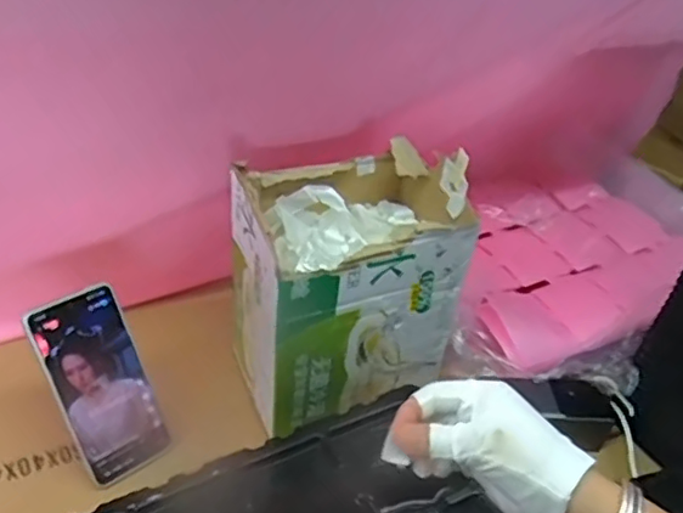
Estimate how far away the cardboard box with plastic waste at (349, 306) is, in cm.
63.4
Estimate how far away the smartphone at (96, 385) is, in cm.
58.9
